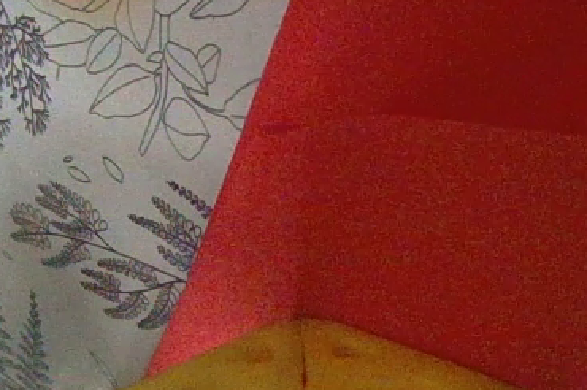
pointing at the paper near x=532, y=129: required horizontal and vertical move
Use centimetres. Use signs: + is right and down. (+2.3, -4.3)
